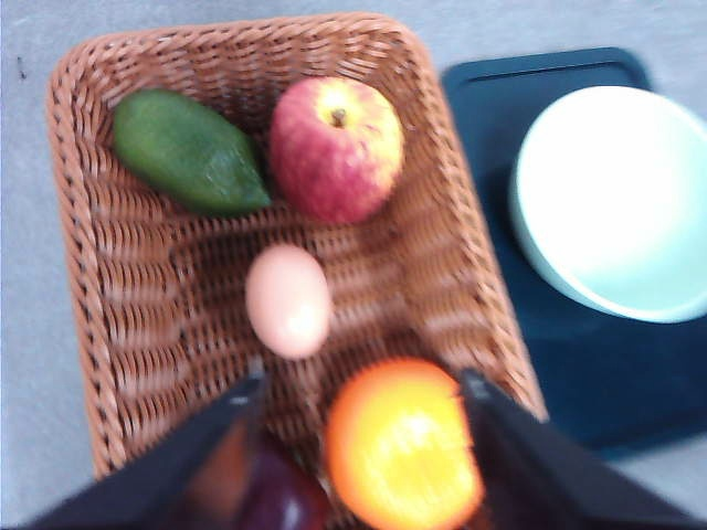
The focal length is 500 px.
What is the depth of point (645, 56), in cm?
38.6
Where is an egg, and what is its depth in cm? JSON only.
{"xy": [288, 298], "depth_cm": 24.9}
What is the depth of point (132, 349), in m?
0.236
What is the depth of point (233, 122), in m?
0.306
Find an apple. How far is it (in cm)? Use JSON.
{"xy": [335, 129], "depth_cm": 24.0}
